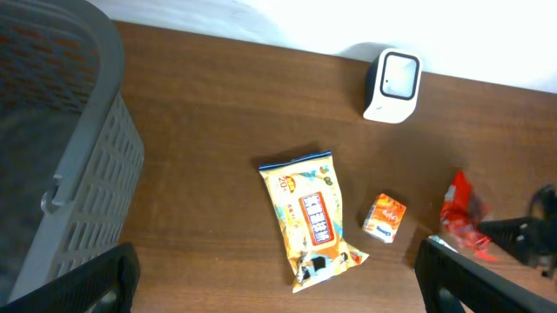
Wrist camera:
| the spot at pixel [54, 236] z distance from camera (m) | 0.206 |
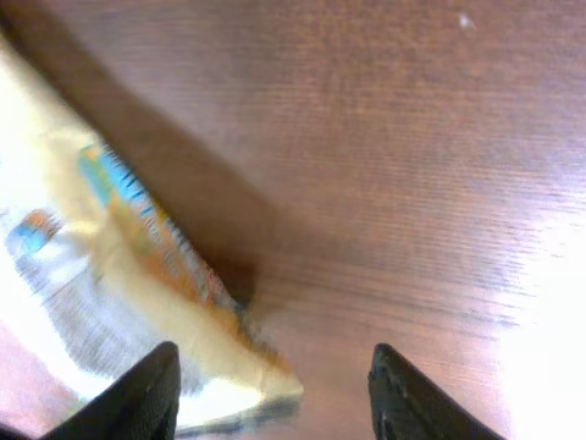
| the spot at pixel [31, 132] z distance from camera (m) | 0.153 |
